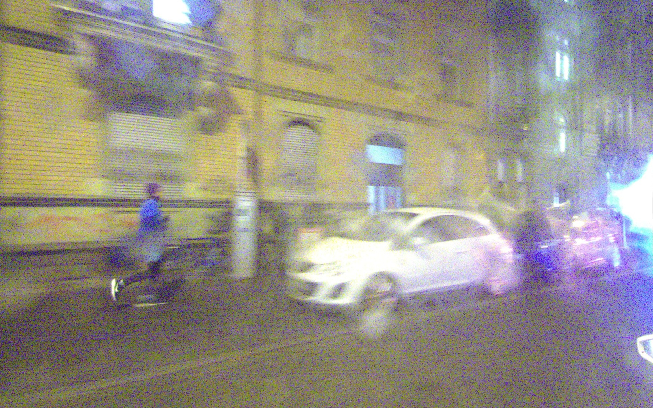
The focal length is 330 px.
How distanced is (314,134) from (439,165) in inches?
181

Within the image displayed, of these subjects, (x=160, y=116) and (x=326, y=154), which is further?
(x=326, y=154)

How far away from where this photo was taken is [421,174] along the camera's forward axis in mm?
10497

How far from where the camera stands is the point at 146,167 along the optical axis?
6.68 m

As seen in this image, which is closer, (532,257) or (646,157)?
(532,257)

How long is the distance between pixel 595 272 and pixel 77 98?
11.1 m

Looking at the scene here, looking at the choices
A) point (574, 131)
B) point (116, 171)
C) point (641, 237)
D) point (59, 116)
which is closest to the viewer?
point (59, 116)

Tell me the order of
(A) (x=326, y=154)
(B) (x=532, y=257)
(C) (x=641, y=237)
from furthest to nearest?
(C) (x=641, y=237)
(A) (x=326, y=154)
(B) (x=532, y=257)

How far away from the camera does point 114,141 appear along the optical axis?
6.41 m

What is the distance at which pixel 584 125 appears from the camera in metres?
15.9

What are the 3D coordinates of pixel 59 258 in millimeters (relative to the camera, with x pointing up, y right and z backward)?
(-854, -4614, -5740)

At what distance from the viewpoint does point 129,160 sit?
6.53 meters

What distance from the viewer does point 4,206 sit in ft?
17.9

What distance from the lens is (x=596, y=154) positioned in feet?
54.9

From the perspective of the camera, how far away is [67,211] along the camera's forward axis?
589 centimetres

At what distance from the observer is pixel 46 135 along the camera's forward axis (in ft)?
18.7

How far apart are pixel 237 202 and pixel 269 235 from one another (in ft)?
4.29

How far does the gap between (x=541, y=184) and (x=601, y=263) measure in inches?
234

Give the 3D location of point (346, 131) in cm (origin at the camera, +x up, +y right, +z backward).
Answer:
(194, 46, -905)

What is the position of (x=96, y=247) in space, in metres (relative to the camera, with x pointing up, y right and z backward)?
(-0.71, -4.20, -6.06)

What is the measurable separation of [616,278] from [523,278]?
195 centimetres

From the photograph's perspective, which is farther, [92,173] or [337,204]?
[337,204]

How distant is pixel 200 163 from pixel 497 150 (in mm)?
10693
